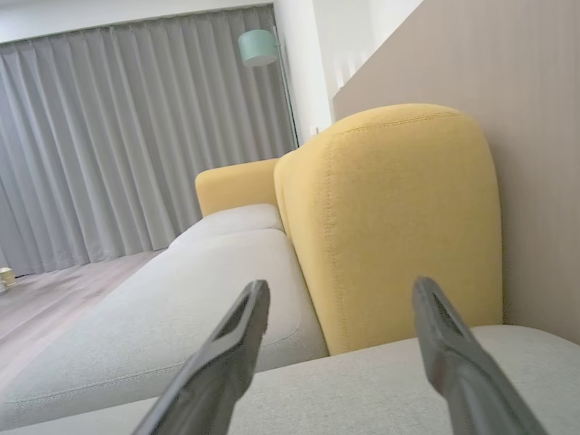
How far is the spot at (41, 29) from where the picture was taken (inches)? 138.7 in.
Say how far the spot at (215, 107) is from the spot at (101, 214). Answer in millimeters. 1522 mm.
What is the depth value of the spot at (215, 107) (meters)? 3.706 m.
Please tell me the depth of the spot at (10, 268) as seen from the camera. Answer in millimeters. 3391 mm.
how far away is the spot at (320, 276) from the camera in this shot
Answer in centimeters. 57.8 cm.
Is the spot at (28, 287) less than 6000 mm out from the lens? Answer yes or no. Yes.
